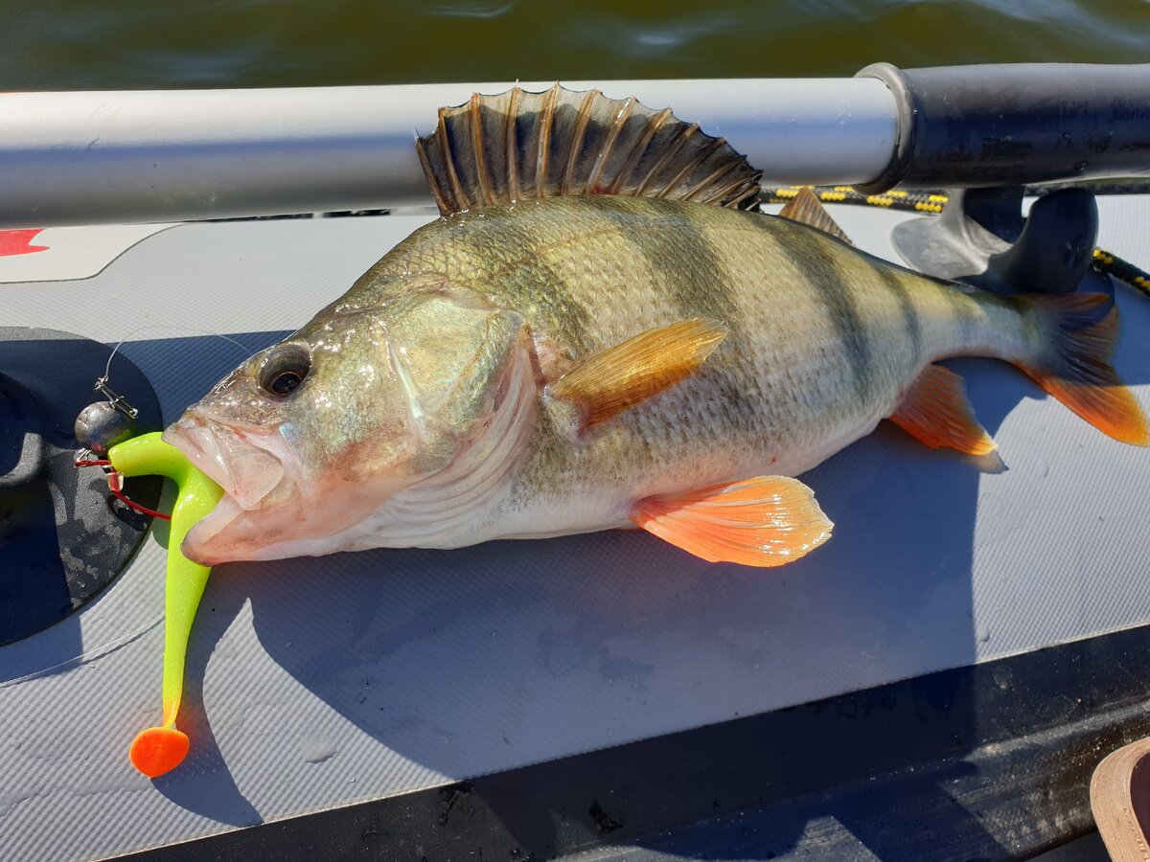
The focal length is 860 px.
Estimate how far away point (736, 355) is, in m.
0.31
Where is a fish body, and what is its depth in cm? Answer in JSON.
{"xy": [540, 328], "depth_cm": 28.9}
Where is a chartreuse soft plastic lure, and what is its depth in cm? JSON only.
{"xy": [177, 587], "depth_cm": 27.5}
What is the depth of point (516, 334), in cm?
28.2
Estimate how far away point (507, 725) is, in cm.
28.2
